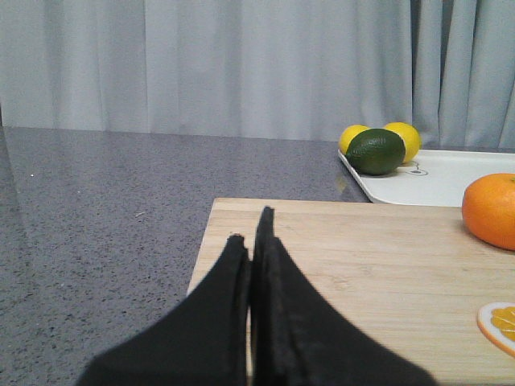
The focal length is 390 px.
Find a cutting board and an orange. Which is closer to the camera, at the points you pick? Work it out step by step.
Cutting board: pixel (401, 269), depth ≈ 29.9 cm
Orange: pixel (488, 197), depth ≈ 33.7 cm
Depths: 29.9 < 33.7
Closer: cutting board
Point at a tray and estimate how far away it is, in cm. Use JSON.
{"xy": [433, 180], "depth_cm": 56.2}
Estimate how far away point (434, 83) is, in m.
0.76
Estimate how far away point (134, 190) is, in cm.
48.5
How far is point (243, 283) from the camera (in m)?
0.10
